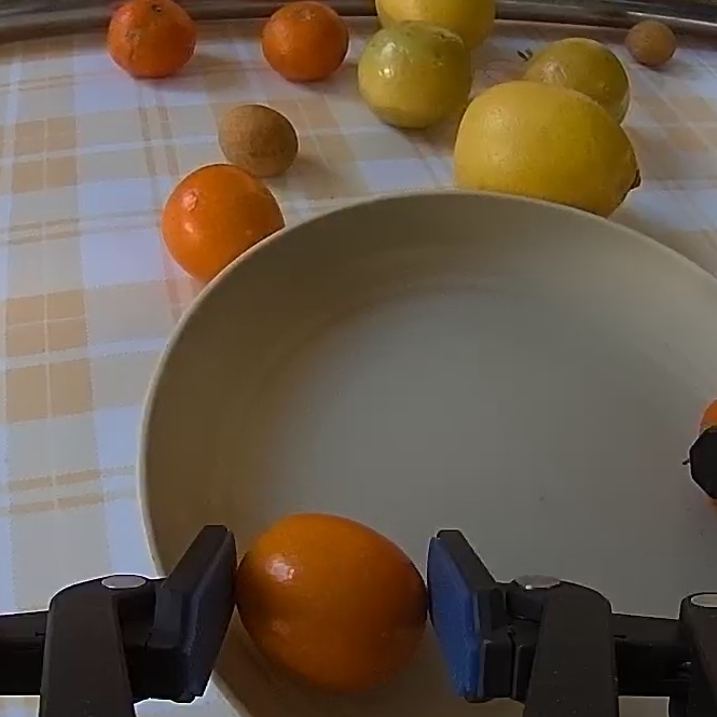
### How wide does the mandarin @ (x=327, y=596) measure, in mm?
35 mm

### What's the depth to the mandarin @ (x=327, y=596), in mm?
132 mm

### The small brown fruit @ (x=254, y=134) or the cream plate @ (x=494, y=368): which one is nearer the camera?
The cream plate

